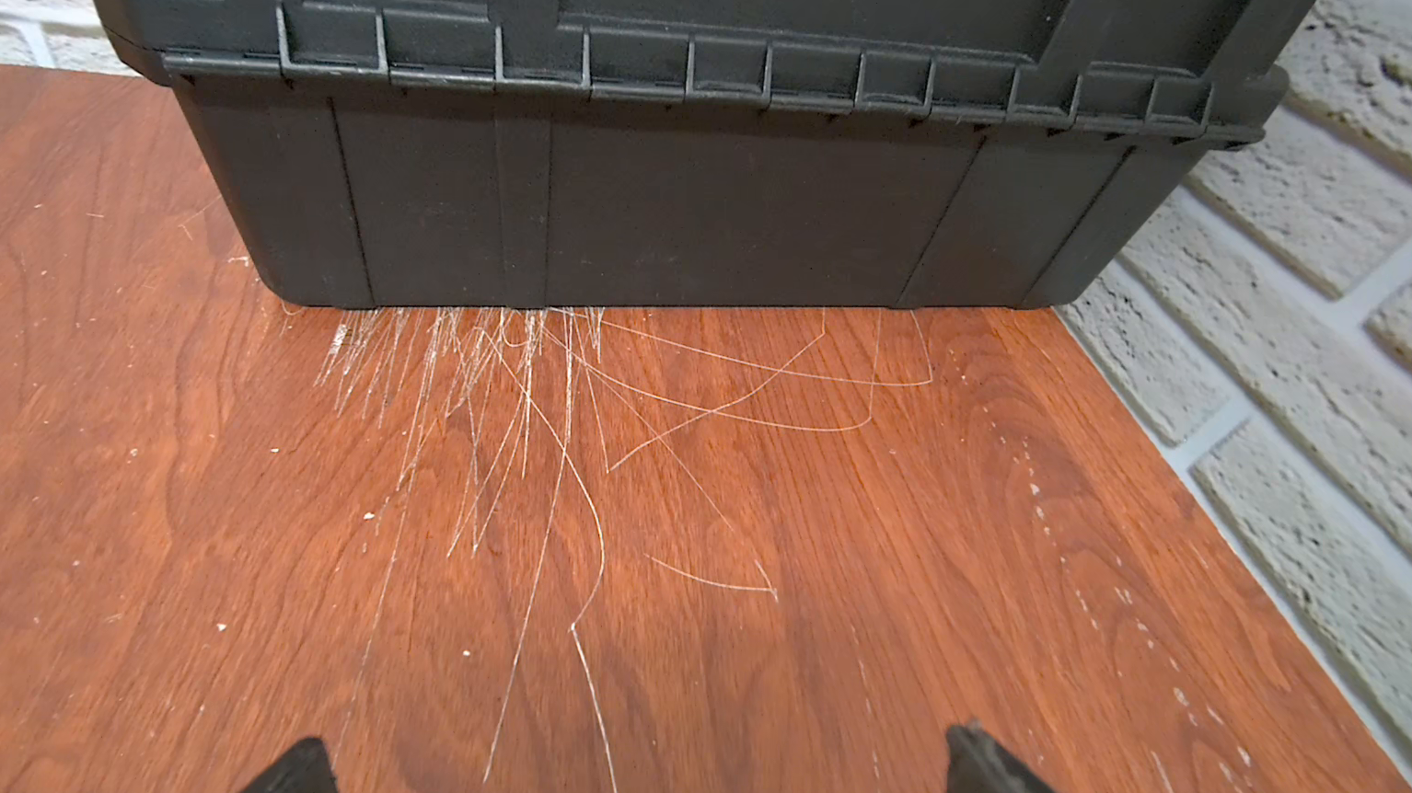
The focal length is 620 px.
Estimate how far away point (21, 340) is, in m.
0.225
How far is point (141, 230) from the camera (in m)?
0.270
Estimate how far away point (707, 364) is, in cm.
25.5
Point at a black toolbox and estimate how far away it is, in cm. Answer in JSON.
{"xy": [530, 89], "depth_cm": 18.5}
